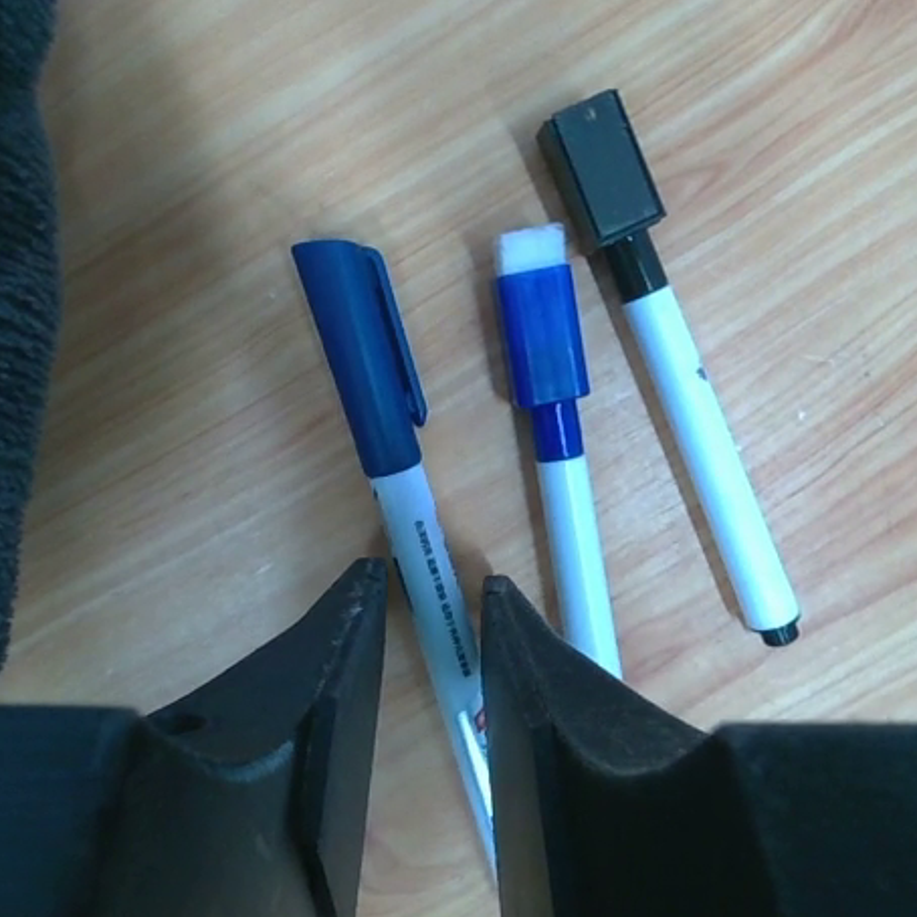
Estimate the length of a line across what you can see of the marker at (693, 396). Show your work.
Actual size ≈ 10.3 cm
Endpoints: (573, 105), (793, 639)
Size in pixels = sqrt((793 - 573)^2 + (639 - 105)^2) = 578 px
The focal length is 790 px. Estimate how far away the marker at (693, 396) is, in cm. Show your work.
Depth = focal length * actual size / size in pixels = 790 * 10.3 / 578 = 14.1 cm
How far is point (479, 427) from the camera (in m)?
0.15
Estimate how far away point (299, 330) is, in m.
0.14
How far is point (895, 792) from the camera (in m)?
0.03
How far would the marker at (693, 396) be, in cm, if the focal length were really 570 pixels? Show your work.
Depth = focal length * actual size / size in pixels = 570 * 10.3 / 578 = 10.2 cm
